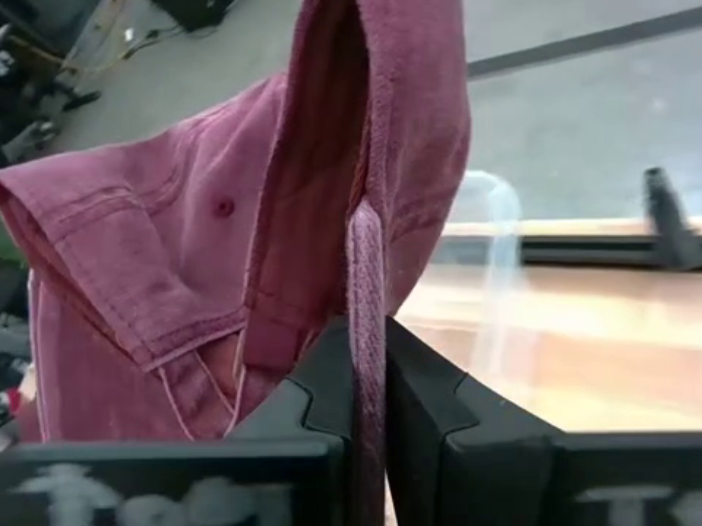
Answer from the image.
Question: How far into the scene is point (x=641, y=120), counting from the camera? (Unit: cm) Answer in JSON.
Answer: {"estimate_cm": 130.6}

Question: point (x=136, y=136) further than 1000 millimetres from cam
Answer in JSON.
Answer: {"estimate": true}

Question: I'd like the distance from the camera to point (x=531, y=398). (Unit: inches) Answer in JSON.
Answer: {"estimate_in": 13.8}

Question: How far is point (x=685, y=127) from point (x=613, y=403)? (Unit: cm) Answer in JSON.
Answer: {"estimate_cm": 121.1}

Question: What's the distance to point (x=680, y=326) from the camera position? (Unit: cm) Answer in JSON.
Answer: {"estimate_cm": 32.1}

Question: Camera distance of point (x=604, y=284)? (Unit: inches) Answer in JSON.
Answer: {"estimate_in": 14.1}

